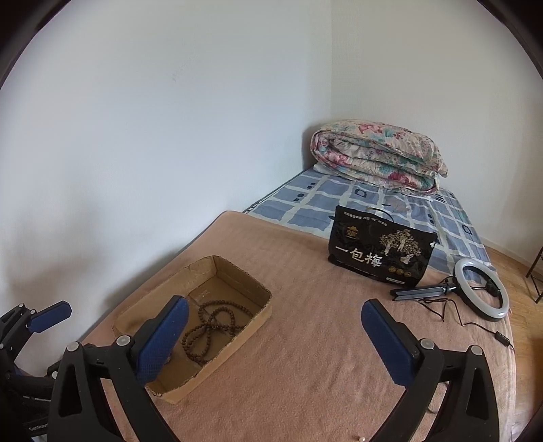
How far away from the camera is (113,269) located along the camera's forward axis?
35.6 cm

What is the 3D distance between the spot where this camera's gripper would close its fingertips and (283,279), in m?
0.330

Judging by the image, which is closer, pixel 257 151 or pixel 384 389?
pixel 384 389

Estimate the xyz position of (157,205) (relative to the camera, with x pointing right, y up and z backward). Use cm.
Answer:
(-26.7, 7.2, -42.9)

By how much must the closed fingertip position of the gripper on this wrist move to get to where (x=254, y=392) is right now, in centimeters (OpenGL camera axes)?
(-2.9, -20.0, -12.5)

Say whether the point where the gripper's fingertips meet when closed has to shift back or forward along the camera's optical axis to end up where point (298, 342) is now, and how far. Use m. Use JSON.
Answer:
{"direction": "forward", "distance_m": 0.200}

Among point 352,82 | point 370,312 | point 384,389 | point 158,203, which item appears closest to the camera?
point 370,312

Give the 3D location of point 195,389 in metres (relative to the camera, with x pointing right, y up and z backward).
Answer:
(-0.122, -0.240, -0.248)

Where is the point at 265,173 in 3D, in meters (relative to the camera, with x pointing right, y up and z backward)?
(-0.028, 0.251, -0.808)

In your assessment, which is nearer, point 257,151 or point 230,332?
point 230,332

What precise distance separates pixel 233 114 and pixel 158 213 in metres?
0.358

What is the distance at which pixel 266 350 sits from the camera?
1.040 feet

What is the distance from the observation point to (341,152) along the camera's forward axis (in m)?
0.968

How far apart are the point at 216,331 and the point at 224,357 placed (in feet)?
0.212

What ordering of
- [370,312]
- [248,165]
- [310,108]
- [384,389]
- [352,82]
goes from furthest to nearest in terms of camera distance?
[352,82] → [310,108] → [248,165] → [384,389] → [370,312]

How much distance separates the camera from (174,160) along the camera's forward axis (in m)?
0.430

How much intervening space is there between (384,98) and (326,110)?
0.423 metres

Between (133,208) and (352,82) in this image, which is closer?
(133,208)

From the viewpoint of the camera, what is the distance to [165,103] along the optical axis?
343mm

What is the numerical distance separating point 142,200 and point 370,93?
4.781 feet

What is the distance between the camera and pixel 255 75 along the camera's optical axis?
542mm

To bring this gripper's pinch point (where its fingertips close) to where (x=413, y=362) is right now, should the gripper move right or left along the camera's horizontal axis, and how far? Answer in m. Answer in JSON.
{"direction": "right", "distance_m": 0.052}

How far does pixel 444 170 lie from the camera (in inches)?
28.87

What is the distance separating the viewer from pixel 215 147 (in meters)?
0.529

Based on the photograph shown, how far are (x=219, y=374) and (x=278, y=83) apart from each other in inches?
36.08

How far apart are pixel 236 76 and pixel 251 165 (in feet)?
1.057

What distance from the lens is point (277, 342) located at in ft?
1.082
